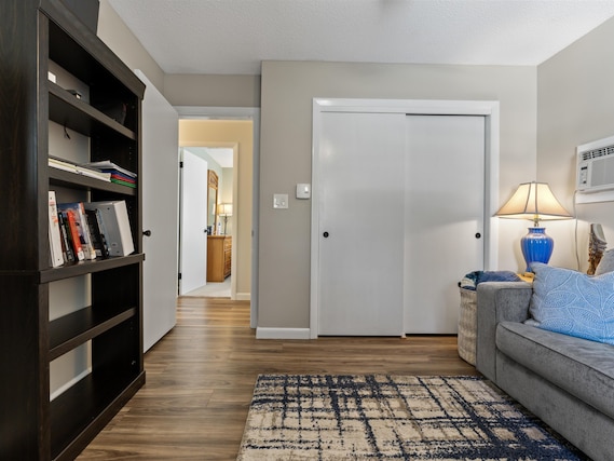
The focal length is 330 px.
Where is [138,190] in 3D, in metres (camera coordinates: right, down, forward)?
(-0.95, -0.23, 1.83)

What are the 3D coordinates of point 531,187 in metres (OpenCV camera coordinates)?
(1.68, -0.32, 2.55)

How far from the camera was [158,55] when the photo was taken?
8.73 feet

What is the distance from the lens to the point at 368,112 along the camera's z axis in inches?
111

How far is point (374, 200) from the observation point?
2.82 meters

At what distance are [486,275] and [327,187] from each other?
1346 mm

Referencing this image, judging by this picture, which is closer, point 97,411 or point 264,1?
point 97,411

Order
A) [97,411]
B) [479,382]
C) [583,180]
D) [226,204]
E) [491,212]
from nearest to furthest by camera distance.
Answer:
1. [97,411]
2. [479,382]
3. [583,180]
4. [491,212]
5. [226,204]

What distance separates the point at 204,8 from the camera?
2071 millimetres

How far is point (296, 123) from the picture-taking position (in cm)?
277

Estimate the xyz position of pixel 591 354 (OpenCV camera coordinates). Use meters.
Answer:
(1.11, 0.49, 1.34)

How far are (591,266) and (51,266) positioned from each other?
9.80ft

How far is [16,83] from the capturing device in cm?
107

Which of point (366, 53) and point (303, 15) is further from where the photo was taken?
point (366, 53)

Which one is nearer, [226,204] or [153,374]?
[153,374]

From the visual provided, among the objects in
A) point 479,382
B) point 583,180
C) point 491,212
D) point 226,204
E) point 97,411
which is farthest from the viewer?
point 226,204

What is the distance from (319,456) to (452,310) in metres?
2.02

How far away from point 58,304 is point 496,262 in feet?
10.3

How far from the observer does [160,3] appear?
202cm

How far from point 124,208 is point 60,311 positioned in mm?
607

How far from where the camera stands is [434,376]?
81.4 inches

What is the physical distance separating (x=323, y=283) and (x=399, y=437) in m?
1.48

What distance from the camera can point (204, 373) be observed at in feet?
6.71
